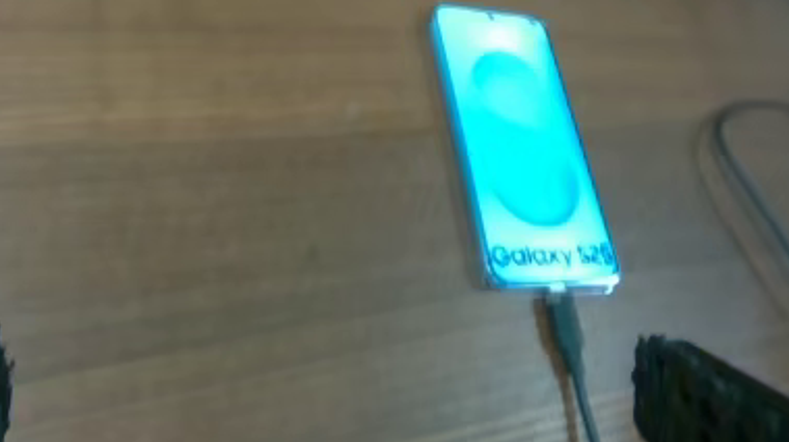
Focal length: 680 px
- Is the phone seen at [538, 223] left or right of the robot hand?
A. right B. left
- A
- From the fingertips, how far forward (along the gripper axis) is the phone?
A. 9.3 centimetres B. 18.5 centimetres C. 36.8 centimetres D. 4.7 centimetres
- B
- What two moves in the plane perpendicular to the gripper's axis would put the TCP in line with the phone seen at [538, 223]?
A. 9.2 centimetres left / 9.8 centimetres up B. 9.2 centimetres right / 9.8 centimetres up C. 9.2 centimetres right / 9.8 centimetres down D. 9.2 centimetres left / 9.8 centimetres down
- C
